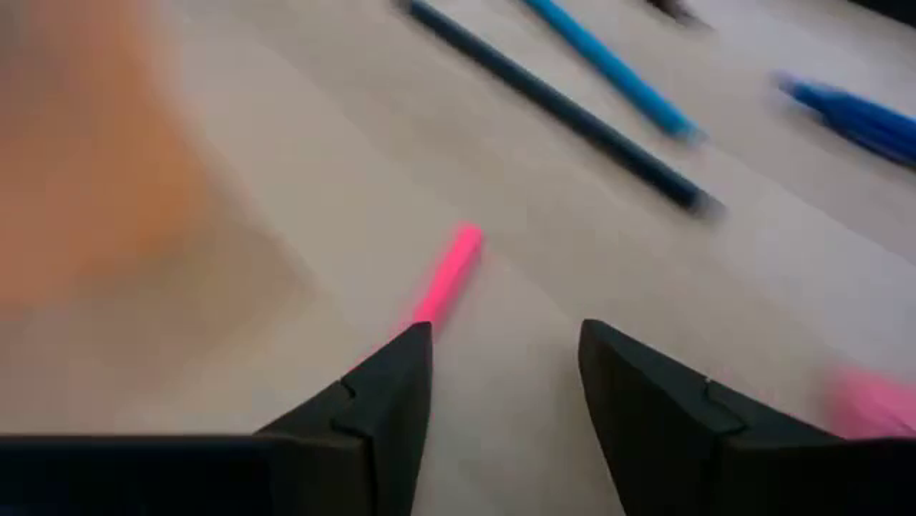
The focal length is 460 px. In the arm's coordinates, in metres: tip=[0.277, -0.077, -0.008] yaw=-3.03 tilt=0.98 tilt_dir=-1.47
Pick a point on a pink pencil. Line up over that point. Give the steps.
Pink pencil: pixel (447, 273)
Spot straight below the gripper: (500, 358)
Gap right in the image: about -0.014 m
Gap up in the image: about 0.026 m
Image right, in the arm's axes = (cos(yaw), sin(yaw)) = (cos(-3.03), sin(-3.03)) = (-0.994, -0.111)
Image up, in the arm's axes = (-sin(yaw), cos(yaw)) = (0.111, -0.994)
Move = gap right * image right + gap up * image up = -0.014 * (-0.994, -0.111) + 0.026 * (0.111, -0.994) = (0.017, -0.024) m
Goal = tip + move = (0.277, -0.077) + (0.017, -0.024) = (0.294, -0.101) m
Distance to move = sqrt(0.017^2 + (-0.024)^2) = 0.029 m
Lined up before the move (within 0.02 m)? 0.029 >= 0.02, so no
